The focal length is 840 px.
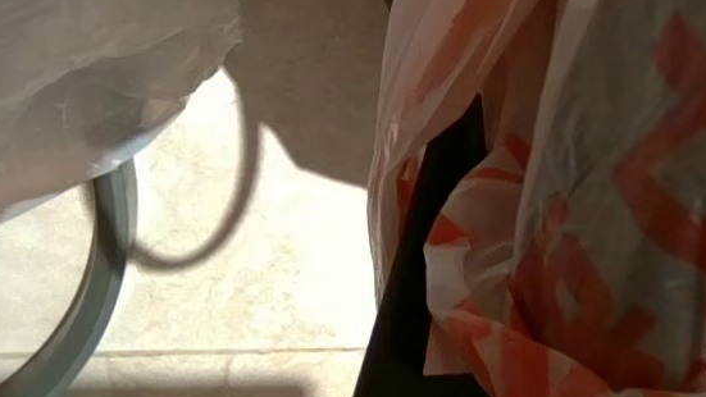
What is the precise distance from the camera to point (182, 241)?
14.81 inches

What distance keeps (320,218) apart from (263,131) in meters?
0.049

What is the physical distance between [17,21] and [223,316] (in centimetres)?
18.5

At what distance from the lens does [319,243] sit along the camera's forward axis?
388mm

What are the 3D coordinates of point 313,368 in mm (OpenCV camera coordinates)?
(-19, 81, 415)

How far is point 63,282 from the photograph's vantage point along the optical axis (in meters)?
0.375

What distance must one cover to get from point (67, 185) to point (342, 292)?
0.478ft

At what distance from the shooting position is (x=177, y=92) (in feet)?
0.945

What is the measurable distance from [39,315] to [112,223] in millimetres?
52

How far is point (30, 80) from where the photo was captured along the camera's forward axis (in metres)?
0.261

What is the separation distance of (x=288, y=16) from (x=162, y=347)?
162 mm

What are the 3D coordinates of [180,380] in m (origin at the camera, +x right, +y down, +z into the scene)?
(-0.079, 0.083, 0.404)

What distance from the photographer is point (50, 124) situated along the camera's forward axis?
278 millimetres

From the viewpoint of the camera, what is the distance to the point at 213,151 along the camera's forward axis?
0.362 metres

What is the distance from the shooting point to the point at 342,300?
0.403 m

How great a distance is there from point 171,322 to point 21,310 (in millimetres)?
61

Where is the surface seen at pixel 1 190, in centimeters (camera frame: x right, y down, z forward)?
(-11.2, -0.3, 28.5)

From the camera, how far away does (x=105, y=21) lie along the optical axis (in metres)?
0.253
